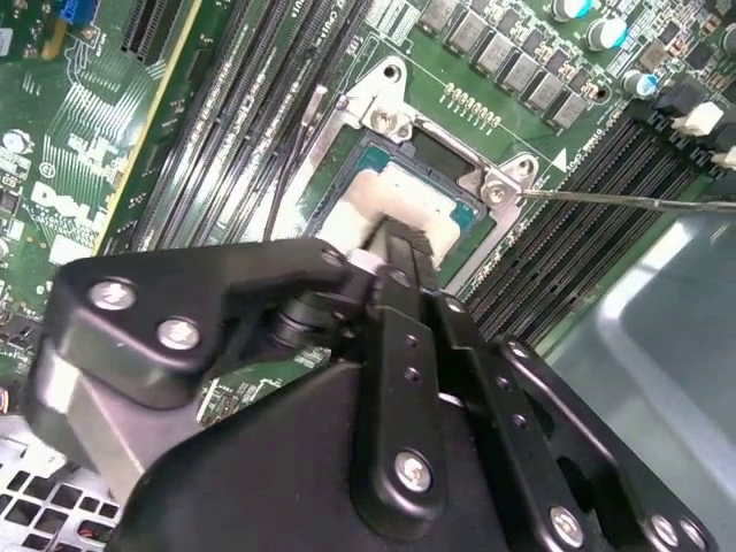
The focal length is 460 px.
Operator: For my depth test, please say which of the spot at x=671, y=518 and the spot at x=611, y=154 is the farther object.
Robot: the spot at x=611, y=154
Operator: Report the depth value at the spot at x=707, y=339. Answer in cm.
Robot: approximately 14.7 cm
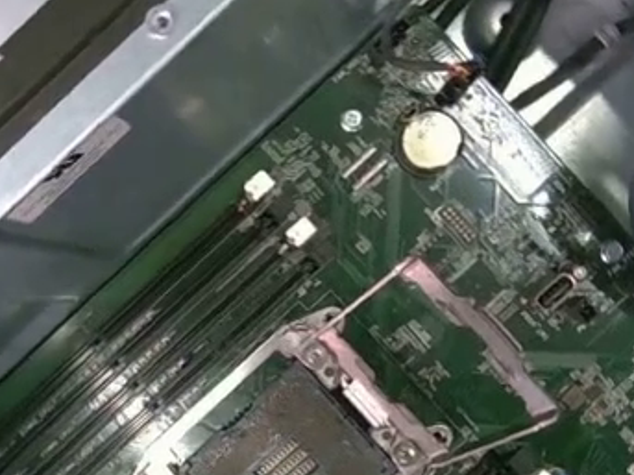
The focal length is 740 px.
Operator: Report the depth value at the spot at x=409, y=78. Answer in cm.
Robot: approximately 26.4 cm
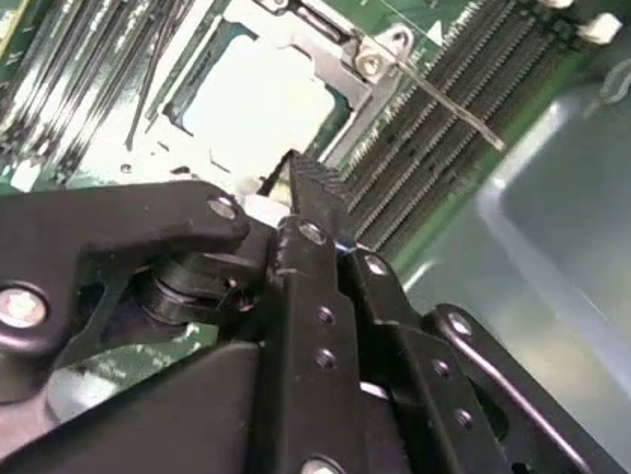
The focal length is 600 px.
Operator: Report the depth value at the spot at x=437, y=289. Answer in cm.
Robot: approximately 24.0 cm
